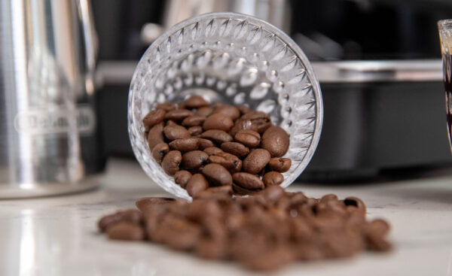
What is the depth value of the pile of coffee beans near (252, 227) (cm)? Digits only.
28.6
Can u tell how long the pile of coffee beans near (252, 227) is
(in cm) Digits only.
9.8
